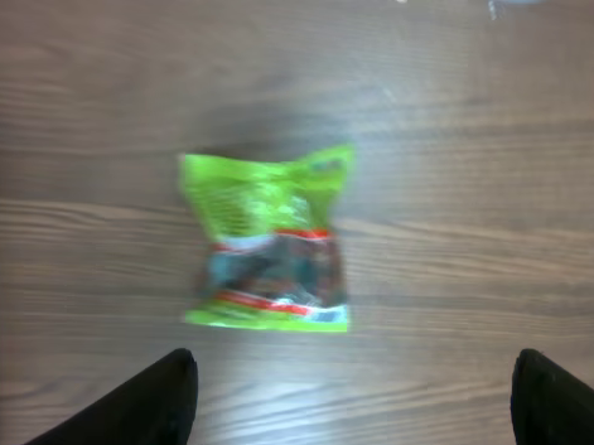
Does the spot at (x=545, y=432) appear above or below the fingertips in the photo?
below
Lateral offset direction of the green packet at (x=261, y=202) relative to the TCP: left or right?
left
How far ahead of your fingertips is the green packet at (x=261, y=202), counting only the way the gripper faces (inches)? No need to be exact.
9
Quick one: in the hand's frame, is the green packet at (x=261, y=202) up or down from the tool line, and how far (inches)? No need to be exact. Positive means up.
-2
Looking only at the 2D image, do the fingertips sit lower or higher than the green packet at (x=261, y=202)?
lower
